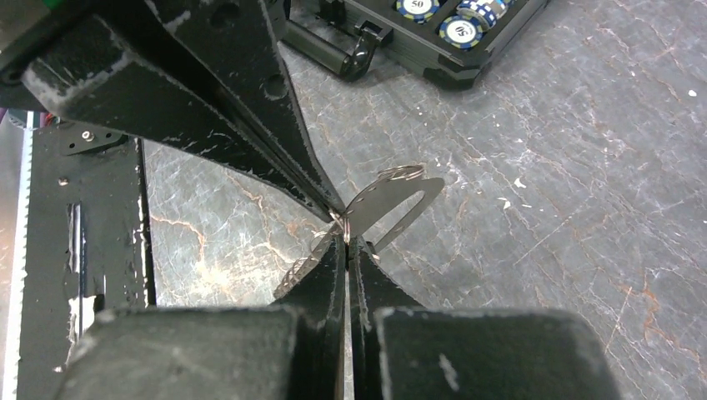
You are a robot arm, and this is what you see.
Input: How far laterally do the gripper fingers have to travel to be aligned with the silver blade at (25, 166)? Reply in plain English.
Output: In the left-right direction, the silver blade at (25, 166) is displaced from the claw by 34.7 cm to the left.
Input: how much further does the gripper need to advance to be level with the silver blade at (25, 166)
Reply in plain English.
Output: Depth-wise, along the approach, the silver blade at (25, 166) lies in front of the fingers by 18.9 cm.
